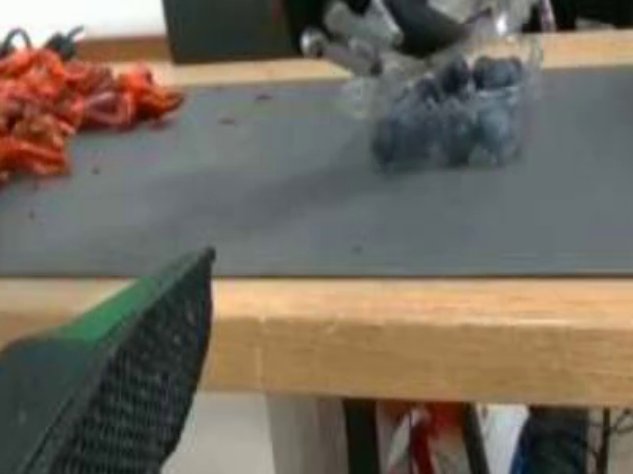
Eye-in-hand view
Where along the depth axis is point (482, 254), counting from the camera? (Unit: cm) Leave out the unit. 27.7
What's the range from the camera to point (227, 43)? (Unit: cm) Leave out the unit. 86.7
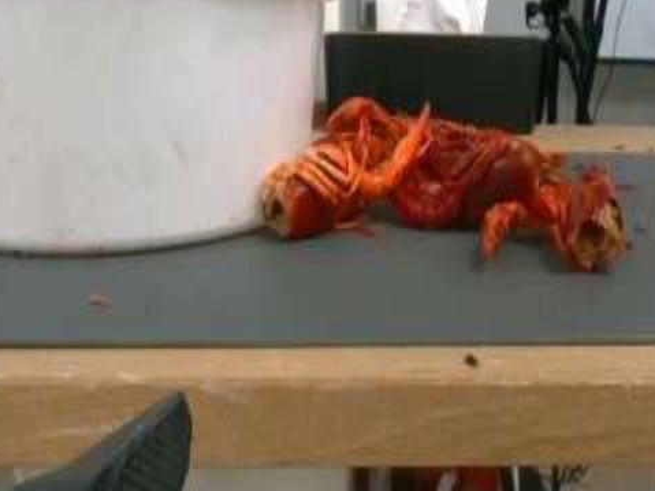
Where along the depth axis is point (248, 430), counting from the camera? (Unit: cm) Leave out the unit. 20.0
What's the range from the camera to point (223, 192)? (Unit: cm) Leave out the unit. 31.6
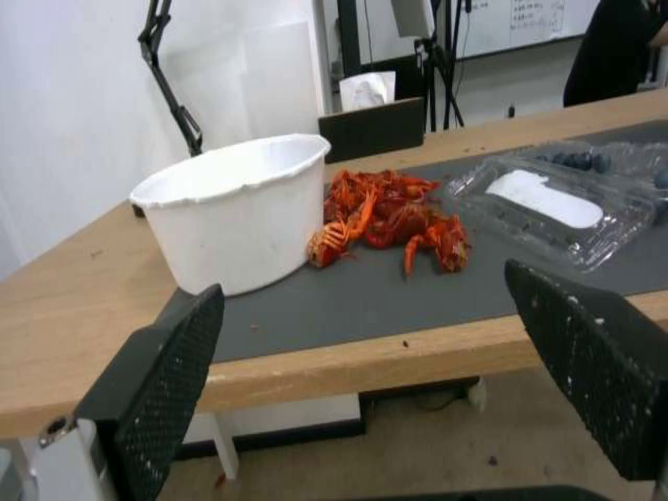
Where along the depth axis is point (376, 128), counting from the camera? (Unit: cm) Leave out the unit. 74.7
What's the range from the camera to point (556, 371)? (Unit: cm) Leave out the unit. 9.3
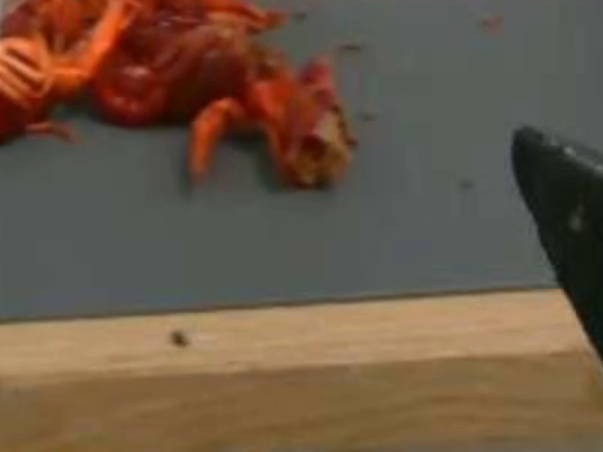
Where along the depth axis is point (142, 401), counting from the camera? (Unit: cm) Leave out the unit. 19.0
What's the range from the camera to point (150, 316)? (Unit: cm) Leave out the unit. 20.7
